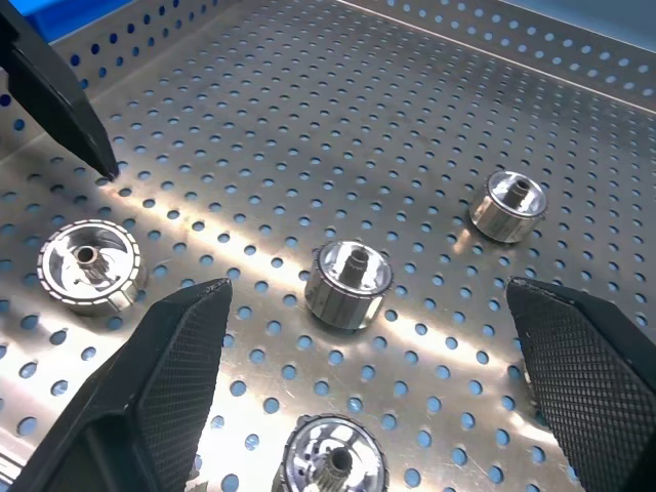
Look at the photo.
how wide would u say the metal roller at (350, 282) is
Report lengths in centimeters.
Approx. 3.3 cm

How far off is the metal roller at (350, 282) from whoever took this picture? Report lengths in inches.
Approx. 7.0 in

